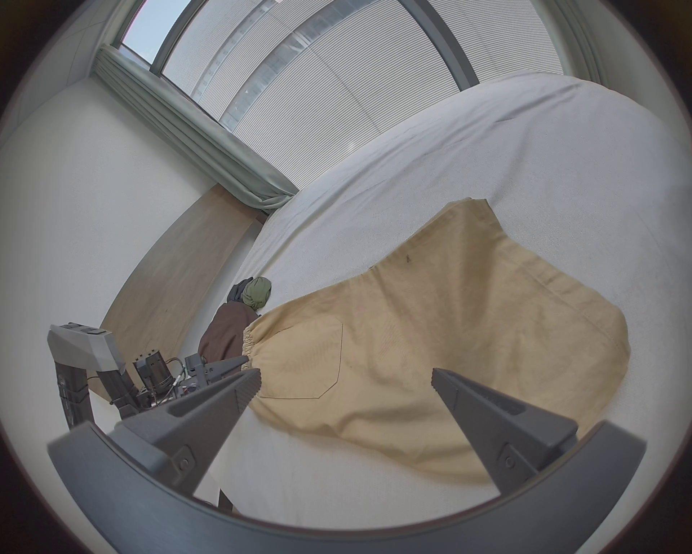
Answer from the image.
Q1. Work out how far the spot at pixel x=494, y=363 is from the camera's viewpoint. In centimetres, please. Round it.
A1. roughly 13 cm

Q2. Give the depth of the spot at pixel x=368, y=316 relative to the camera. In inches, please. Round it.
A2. roughly 10 in

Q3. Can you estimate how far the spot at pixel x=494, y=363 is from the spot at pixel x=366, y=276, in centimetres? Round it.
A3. roughly 20 cm

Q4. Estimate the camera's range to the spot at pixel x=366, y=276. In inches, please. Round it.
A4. roughly 11 in

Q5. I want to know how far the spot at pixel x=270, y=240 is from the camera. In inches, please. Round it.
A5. roughly 35 in

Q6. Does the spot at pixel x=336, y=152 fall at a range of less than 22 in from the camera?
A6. no

